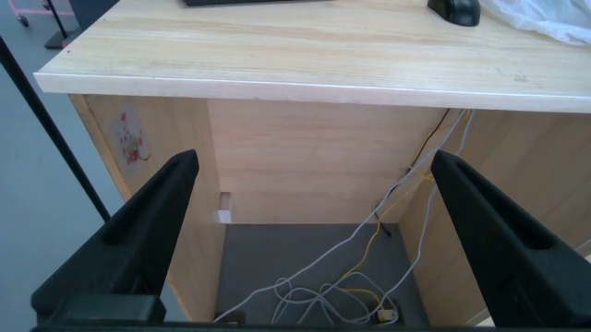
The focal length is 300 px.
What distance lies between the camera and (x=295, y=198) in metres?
1.237

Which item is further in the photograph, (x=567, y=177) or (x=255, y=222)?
(x=255, y=222)

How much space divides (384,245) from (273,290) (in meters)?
0.500

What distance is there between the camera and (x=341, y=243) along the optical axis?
132.4cm

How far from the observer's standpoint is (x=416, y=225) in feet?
4.098

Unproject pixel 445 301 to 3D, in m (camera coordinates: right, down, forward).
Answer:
(0.501, 0.444, 1.077)

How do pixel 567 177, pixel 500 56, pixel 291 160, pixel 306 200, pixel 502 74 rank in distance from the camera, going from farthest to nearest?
pixel 306 200 > pixel 291 160 > pixel 567 177 > pixel 500 56 > pixel 502 74

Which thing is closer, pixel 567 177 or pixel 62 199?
pixel 567 177

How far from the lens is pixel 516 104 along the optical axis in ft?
0.848

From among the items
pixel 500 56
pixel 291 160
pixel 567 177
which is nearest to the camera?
pixel 500 56

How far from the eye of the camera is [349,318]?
1.137 m

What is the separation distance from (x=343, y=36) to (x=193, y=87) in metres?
0.179

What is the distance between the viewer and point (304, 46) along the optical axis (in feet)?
0.991

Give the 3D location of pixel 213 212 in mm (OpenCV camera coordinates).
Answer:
(-277, 137, 1028)

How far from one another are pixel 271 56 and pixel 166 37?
103mm

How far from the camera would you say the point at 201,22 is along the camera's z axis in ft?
1.087

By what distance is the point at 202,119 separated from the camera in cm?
83.8

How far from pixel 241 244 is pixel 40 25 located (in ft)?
7.017

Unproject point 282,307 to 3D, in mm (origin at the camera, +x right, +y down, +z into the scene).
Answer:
(-59, 498, 1144)

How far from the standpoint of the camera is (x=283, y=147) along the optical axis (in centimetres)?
103.2

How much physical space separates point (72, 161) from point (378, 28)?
833 mm

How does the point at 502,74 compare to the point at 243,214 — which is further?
the point at 243,214

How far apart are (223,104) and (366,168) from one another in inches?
21.58
